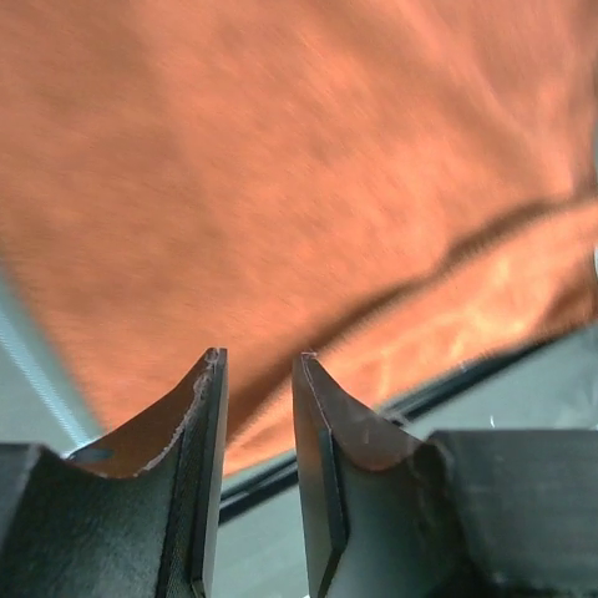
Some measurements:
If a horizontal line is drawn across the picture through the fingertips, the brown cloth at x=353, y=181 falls above it.
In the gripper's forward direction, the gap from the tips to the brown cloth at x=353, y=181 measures 4.2 inches.
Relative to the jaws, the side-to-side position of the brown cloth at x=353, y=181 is 1.7 inches right.
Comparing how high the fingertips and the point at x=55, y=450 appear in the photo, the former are higher.
